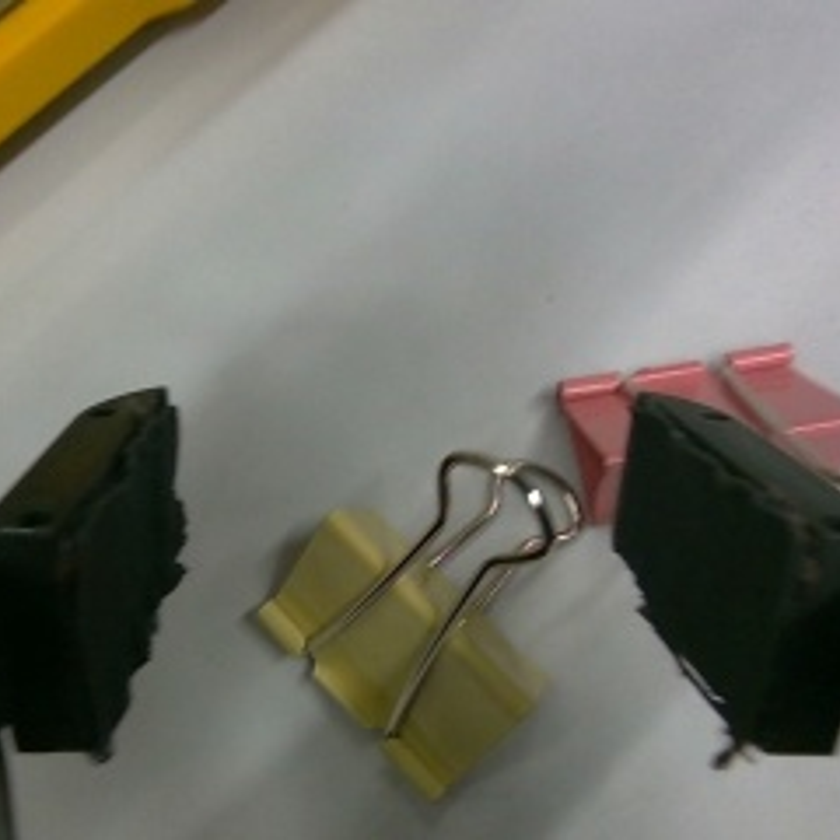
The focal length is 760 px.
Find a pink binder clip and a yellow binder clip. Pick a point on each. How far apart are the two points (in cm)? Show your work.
Pink binder clip: pixel (817, 425), depth ≈ 11.5 cm
Yellow binder clip: pixel (425, 673), depth ≈ 11.4 cm
Gap in the image plane ≈ 7.0 cm
Depth gap = 11.5 - 11.4 = 0.1 cm
Distance = sqrt(gap in the image plane^2 + depth gap^2) = sqrt(7.0^2 + 0.1^2) = 7.0 cm
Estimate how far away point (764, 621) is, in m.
0.07
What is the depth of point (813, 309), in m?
0.14
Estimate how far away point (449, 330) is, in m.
0.15
